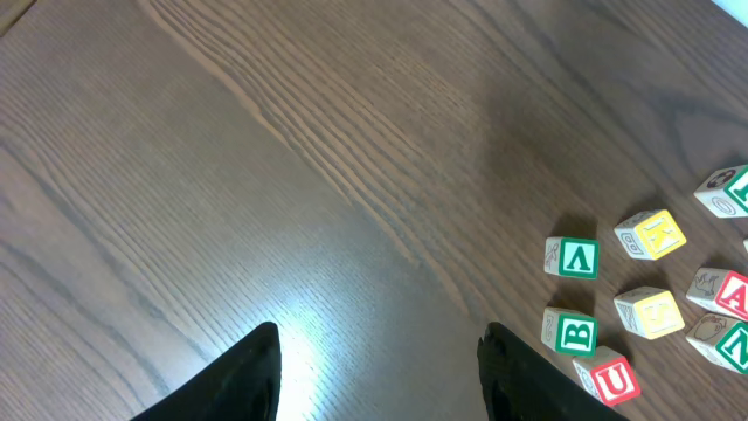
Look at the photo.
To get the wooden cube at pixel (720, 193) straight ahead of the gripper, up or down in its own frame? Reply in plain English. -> For pointing at the wooden cube at pixel (720, 193), the required vertical shift in the end effector's frame is down.
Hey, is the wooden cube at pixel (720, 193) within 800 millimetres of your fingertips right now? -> yes
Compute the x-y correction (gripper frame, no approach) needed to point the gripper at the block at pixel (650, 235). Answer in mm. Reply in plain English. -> In gripper coordinates, pointing the fingers straight at the block at pixel (650, 235) calls for a shift of 213 millimetres right and 74 millimetres down.
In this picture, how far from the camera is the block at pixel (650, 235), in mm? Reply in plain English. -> The block at pixel (650, 235) is at a depth of 293 millimetres.
